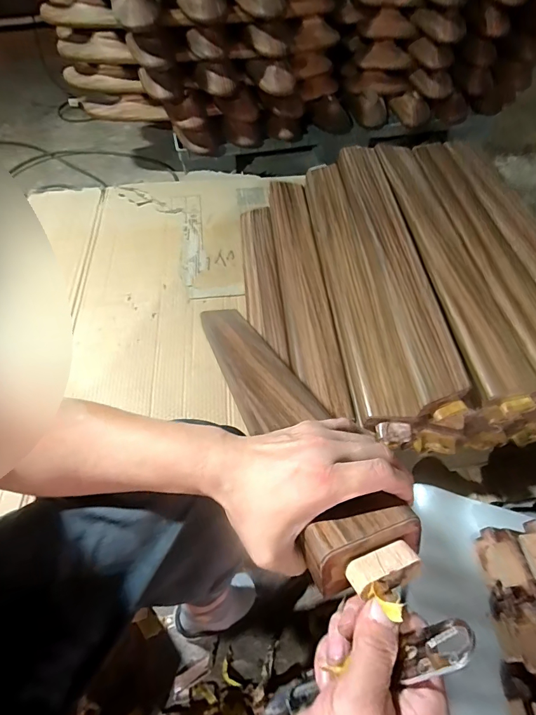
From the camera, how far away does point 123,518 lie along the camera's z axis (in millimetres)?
325

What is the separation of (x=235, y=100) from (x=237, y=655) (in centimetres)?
150.9

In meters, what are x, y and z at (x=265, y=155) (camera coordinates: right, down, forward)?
(-0.009, -0.804, 1.536)

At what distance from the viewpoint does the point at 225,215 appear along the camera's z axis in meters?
1.065

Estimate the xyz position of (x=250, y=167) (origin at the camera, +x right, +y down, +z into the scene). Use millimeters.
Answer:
(-69, -753, 1525)

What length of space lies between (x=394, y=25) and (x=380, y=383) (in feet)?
4.658

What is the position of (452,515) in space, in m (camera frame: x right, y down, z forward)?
(0.288, 0.246, 0.602)

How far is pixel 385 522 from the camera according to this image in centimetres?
25.7

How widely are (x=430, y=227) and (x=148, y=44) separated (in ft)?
3.027

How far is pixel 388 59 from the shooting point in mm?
1348

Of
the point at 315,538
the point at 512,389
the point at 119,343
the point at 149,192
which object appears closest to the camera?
the point at 315,538

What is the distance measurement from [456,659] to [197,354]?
25.77 inches

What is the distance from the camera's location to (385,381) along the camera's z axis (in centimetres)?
58.8

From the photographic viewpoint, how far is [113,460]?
302 millimetres

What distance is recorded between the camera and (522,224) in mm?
752

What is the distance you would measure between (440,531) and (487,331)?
1.023 ft

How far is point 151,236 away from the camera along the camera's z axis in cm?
103.6

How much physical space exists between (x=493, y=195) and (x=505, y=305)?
1.028 ft

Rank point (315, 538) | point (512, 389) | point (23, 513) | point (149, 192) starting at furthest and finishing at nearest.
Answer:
point (149, 192) > point (512, 389) > point (23, 513) > point (315, 538)

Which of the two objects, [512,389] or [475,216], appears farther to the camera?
[475,216]

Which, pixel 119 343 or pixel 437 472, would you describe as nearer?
pixel 437 472

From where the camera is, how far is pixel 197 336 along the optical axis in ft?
2.678

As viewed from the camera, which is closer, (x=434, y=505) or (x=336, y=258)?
(x=434, y=505)
